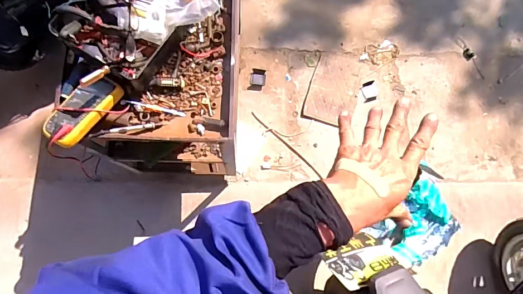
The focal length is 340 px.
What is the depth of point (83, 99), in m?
0.719
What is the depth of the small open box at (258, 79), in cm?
156.0
